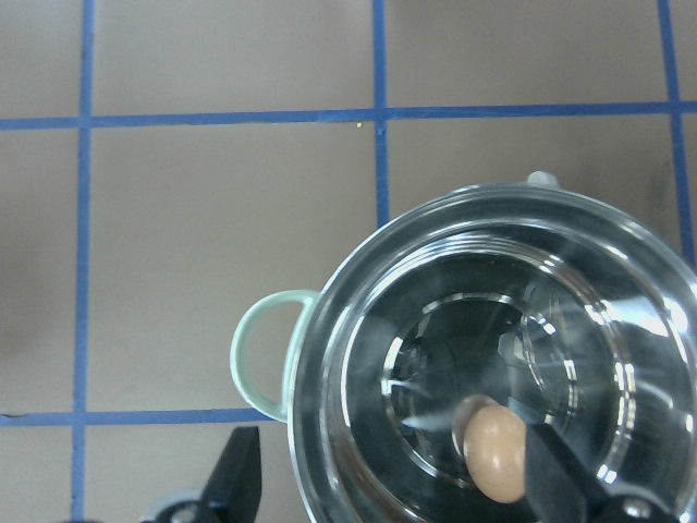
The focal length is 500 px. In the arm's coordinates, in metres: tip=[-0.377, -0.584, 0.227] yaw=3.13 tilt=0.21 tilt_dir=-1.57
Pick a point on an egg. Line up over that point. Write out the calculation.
Egg: at (494, 430)
Where the gripper would land: (371, 376)
Error right in the picture ≈ 0.074 m
Error up in the picture ≈ -0.029 m
Picture right, in the arm's axes = (cos(yaw), sin(yaw)) = (cos(3.13), sin(3.13)) = (-1.000, 0.012)
Picture up, in the arm's axes = (-sin(yaw), cos(yaw)) = (-0.012, -1.000)
Move = error right × picture right + error up × picture up = 0.074 × (-1.000, 0.012) + (-0.029) × (-0.012, -1.000) = (-0.074, 0.030) m
Target = tip + move = (-0.377, -0.584) + (-0.074, 0.030) = (-0.451, -0.554) m
Distance to move = √((-0.074)² + 0.030²) = 0.080 m
Lined up before the move (within 0.02 m)? 0.080 ≥ 0.02, so no
